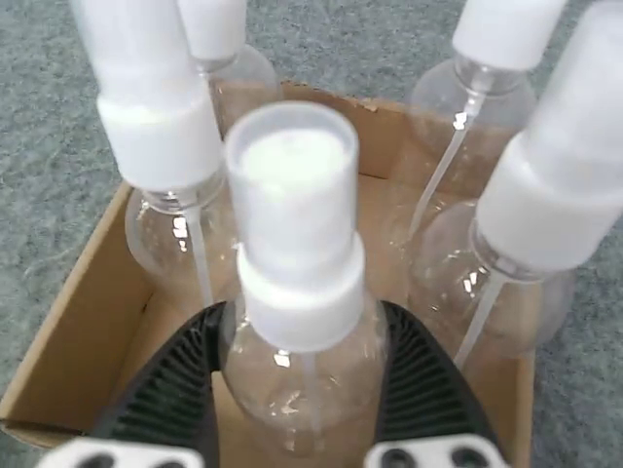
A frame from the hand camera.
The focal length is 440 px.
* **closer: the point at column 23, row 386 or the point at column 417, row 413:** The point at column 417, row 413
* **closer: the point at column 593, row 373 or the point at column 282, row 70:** The point at column 593, row 373
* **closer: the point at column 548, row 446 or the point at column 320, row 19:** The point at column 548, row 446
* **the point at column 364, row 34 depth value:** 315 mm
